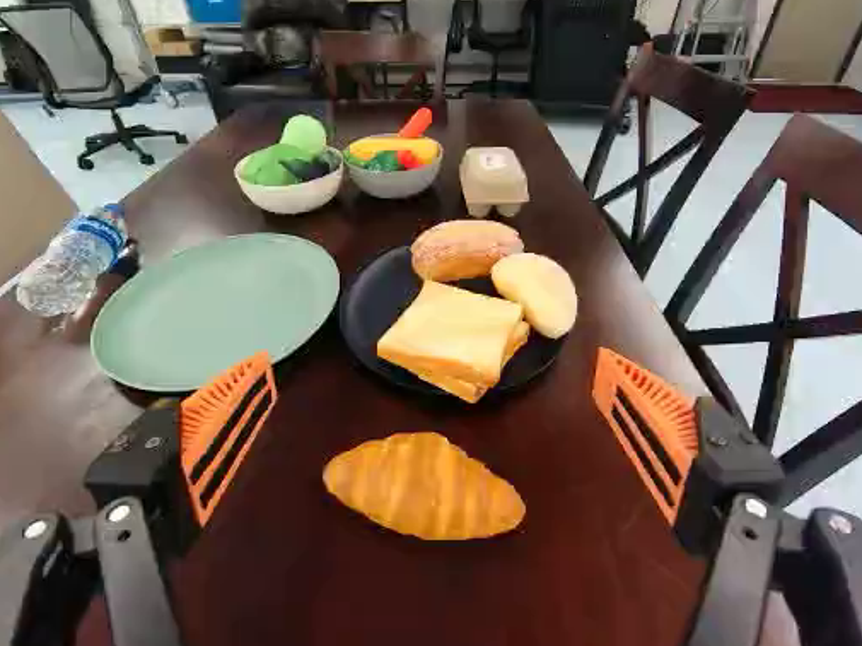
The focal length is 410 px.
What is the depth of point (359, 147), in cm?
67.2
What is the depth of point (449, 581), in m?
0.263
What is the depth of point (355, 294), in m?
0.470
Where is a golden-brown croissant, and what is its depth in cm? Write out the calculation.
Location: (422, 489)
Edges: (325, 487), (512, 487)
Apparent span = 512 - 325 = 187 px
Real span ≈ 13.3 cm
Distance = focal length * real span / apparent span = 410 * 13.3 / 187 = 29.2 cm
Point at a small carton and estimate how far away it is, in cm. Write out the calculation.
Location: (494, 180)
Edges: (460, 182), (526, 182)
Apparent span = 526 - 460 = 66 px
Real span ≈ 9.9 cm
Distance = focal length * real span / apparent span = 410 * 9.9 / 66 = 61.5 cm
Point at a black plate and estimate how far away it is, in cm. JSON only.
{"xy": [516, 368], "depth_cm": 38.7}
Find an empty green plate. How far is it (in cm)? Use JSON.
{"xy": [214, 311], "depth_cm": 45.0}
